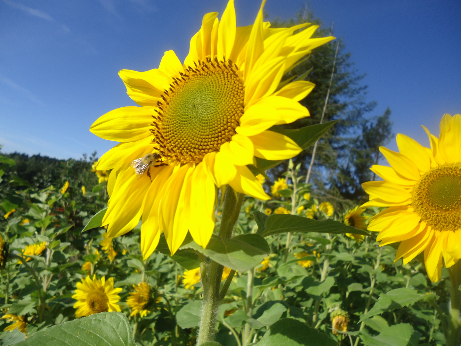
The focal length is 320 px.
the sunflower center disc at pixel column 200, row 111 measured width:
6.7 cm.
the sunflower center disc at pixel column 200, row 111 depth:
18.9 cm.
